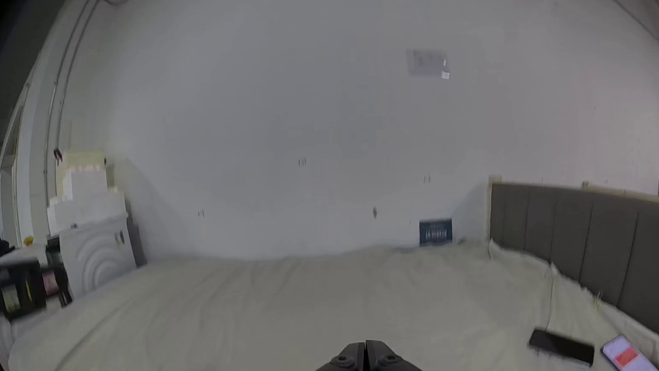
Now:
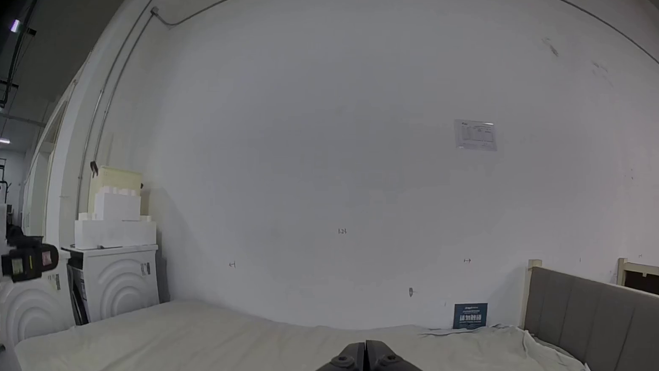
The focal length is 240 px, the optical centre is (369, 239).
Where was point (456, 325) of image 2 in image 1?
[422, 241]
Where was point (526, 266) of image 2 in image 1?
[487, 182]
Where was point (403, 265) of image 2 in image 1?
[364, 186]
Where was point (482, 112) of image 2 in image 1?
[434, 39]
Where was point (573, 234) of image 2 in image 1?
[533, 153]
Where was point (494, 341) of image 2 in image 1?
[460, 252]
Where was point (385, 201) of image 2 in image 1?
[341, 127]
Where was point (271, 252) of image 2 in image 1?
[236, 192]
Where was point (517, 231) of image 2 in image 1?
[475, 148]
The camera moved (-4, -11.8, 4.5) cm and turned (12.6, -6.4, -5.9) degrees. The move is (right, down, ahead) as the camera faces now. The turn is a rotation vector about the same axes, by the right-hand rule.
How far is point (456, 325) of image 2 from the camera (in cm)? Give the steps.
In image 1: (422, 241)
Lens distortion: too large to triangulate
Depth ≈ 111.1 cm
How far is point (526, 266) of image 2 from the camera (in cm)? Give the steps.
In image 1: (487, 182)
Lens distortion: too large to triangulate
Depth ≈ 107.0 cm
